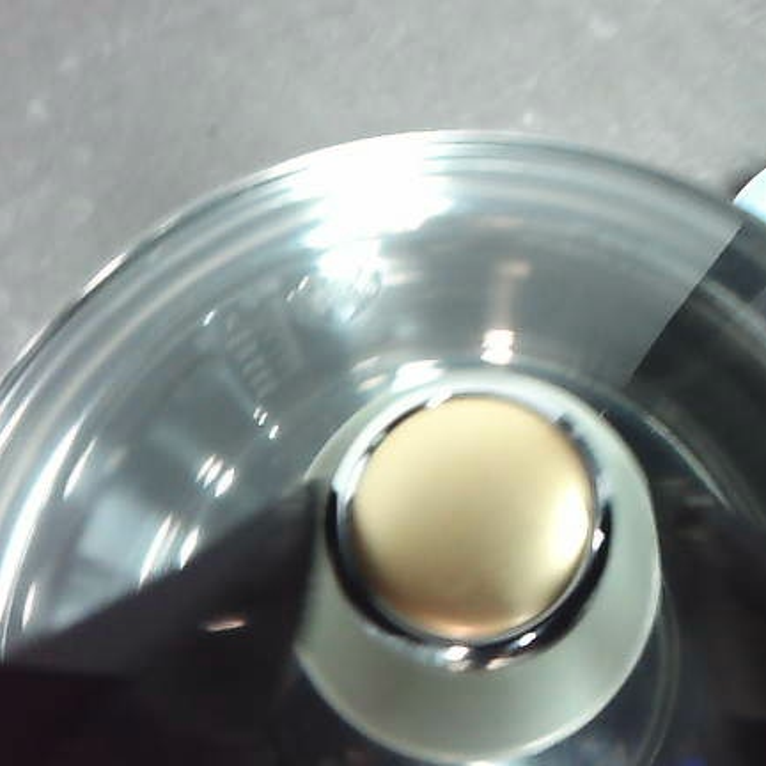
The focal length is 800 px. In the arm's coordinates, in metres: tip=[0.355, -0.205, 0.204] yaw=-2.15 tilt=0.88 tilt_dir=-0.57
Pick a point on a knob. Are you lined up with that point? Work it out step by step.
Knob: pixel (470, 520)
Going straight down, the gripper lands at: (493, 504)
Error right in the image ≈ -0.003 m
Error up in the image ≈ -0.006 m
Image right, in the arm's axes = (cos(yaw), sin(yaw)) = (cos(-2.15), sin(-2.15)) = (-0.547, -0.837)
Image up, in the arm's axes = (-sin(yaw), cos(yaw)) = (0.837, -0.547)
Move = error right * image right + error up * image up = -0.003 * (-0.547, -0.837) + (-0.006) * (0.837, -0.547) = (-0.003, 0.006) m
Goal = tip + move = (0.355, -0.205) + (-0.003, 0.006) = (0.352, -0.199) m
Distance to move = sqrt((-0.003)^2 + 0.006^2) = 0.007 m
Lined up (within 0.02 m)? 0.007 < 0.02, so yes
